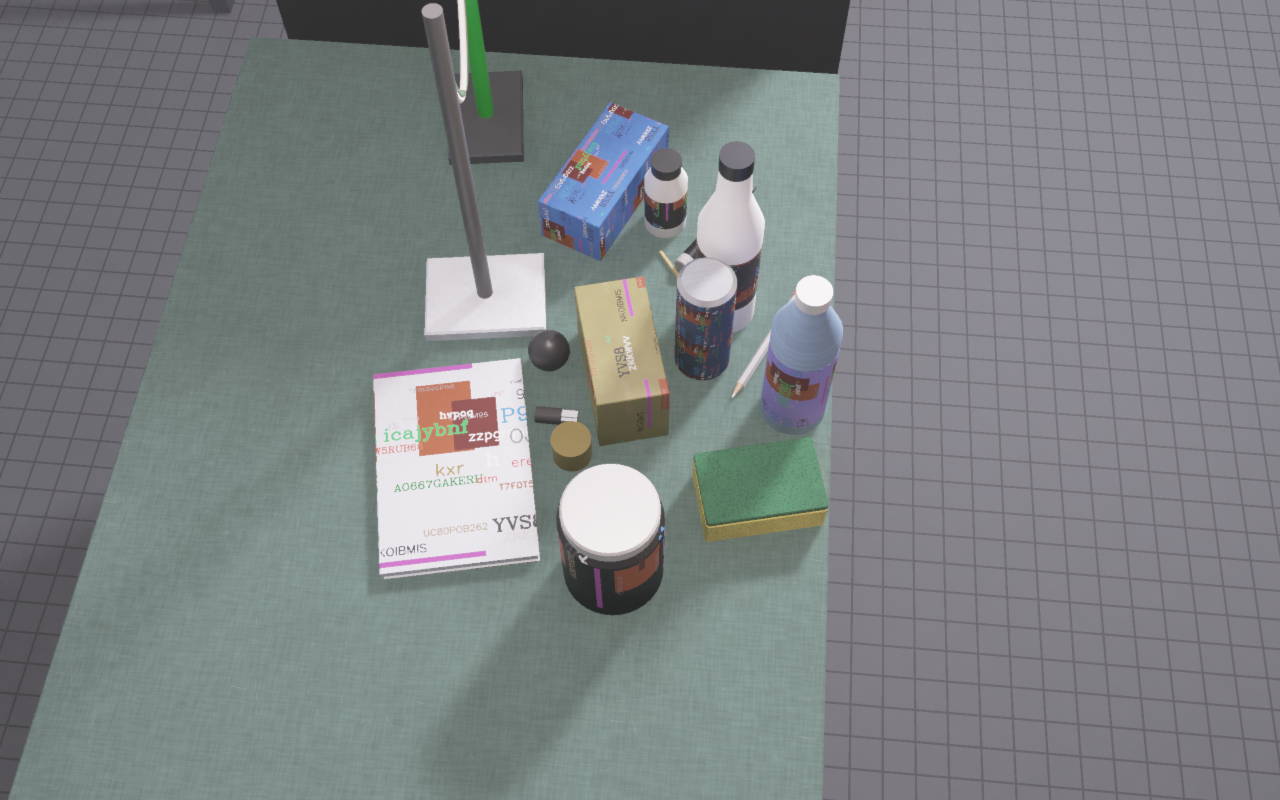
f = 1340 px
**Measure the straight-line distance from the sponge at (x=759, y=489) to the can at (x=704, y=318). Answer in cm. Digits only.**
15.8

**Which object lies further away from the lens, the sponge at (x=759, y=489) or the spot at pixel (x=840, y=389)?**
spot at pixel (x=840, y=389)

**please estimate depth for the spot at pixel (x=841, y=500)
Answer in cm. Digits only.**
224.5

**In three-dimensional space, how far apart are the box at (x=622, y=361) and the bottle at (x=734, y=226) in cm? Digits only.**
15.5

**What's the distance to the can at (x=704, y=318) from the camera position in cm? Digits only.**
118.0

